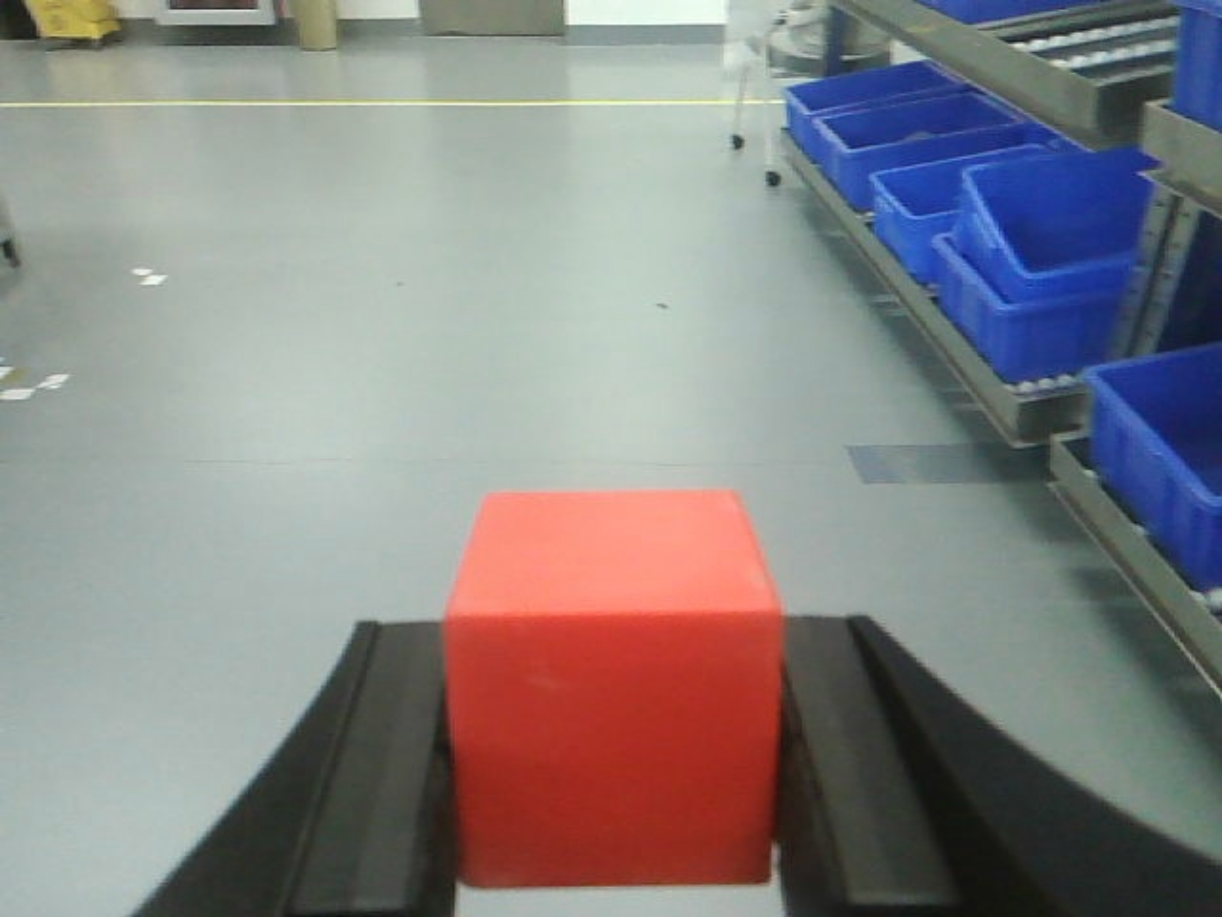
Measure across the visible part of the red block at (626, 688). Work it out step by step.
Real size ≈ 3.5 cm
Edges: (448, 691), (780, 686)
Apparent size = sqrt((780 - 448)^2 + (691 - 686)^2) = 332 px
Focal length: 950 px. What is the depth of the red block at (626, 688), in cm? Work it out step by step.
Distance from the camera = focal length * real size / apparent size = 950 * 3.5 / 332 = 10.0 cm
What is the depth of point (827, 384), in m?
2.08
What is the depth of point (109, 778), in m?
1.23
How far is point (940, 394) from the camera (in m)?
2.04
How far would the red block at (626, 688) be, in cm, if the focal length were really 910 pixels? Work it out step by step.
Distance from the camera = focal length * real size / apparent size = 910 * 3.5 / 332 = 9.6 cm
